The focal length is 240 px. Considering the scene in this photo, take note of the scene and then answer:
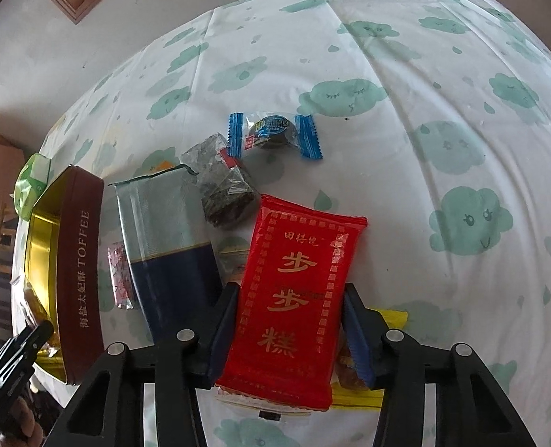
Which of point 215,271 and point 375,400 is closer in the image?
point 375,400

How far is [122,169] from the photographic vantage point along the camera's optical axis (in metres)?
0.23

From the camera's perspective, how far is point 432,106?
141 millimetres

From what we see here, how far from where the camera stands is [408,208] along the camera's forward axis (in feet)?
0.43

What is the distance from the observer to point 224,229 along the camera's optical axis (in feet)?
0.54

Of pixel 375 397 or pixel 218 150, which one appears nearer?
pixel 375 397

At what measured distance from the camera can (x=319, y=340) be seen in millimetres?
101

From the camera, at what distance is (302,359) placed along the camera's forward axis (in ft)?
0.32

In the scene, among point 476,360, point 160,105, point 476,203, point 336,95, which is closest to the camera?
point 476,360

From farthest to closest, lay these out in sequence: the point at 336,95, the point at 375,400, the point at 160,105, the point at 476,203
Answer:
the point at 160,105 > the point at 336,95 > the point at 476,203 > the point at 375,400

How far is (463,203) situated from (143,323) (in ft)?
0.82

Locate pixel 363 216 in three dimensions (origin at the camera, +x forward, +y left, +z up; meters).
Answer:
(0.137, -0.051, 0.004)

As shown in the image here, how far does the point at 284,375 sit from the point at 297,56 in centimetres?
25.5

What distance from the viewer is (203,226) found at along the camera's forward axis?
0.435ft

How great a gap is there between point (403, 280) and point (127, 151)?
295mm

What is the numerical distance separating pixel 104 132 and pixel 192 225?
298 millimetres

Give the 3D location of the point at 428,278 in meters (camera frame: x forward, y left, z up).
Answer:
(0.116, -0.086, -0.031)

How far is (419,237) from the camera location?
0.12 metres

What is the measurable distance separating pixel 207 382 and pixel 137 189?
112 millimetres

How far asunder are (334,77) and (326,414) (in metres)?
0.25

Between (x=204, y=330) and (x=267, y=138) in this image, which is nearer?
(x=204, y=330)

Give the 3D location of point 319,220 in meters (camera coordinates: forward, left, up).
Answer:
(0.127, -0.023, 0.001)

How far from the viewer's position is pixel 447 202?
123 mm
